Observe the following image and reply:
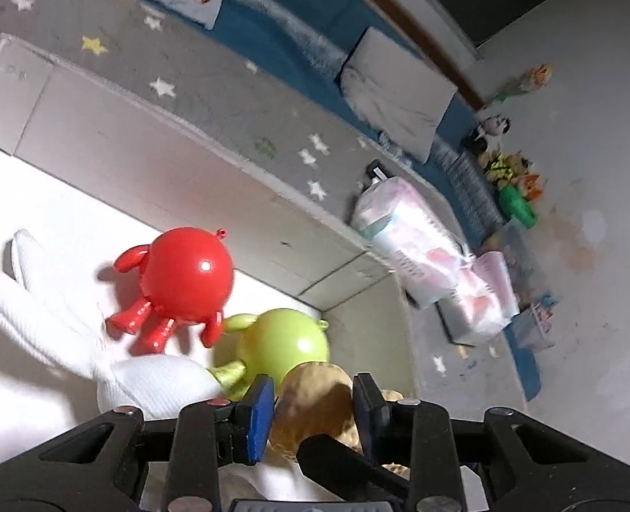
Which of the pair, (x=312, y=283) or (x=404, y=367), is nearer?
(x=404, y=367)

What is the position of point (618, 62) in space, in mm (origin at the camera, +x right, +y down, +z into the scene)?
(1850, -1220, 1909)

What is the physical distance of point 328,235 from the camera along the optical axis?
263 millimetres

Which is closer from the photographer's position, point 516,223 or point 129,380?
point 129,380

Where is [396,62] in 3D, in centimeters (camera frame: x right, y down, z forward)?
(37.4, -90.2, 180.3)

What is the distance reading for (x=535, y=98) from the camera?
2.306 m

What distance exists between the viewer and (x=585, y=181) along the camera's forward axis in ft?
6.456

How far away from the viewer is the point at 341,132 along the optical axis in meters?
0.577

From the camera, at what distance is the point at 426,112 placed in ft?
6.518

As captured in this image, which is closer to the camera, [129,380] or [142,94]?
[129,380]

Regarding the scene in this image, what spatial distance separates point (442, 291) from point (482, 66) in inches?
112.62

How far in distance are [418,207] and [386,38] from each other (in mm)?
1643

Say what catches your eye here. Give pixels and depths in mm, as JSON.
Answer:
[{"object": "white plush rabbit", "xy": [83, 338], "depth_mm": 138}, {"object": "white cardboard box", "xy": [43, 103], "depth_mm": 171}, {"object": "green round toy", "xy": [284, 344], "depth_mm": 210}, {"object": "red round toy", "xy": [186, 281], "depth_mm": 190}]

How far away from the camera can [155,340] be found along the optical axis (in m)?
0.186

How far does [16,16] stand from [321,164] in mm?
351

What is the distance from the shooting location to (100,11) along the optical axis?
12.64 inches

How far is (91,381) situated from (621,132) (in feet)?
8.472

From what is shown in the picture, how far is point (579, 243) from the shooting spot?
6.286ft
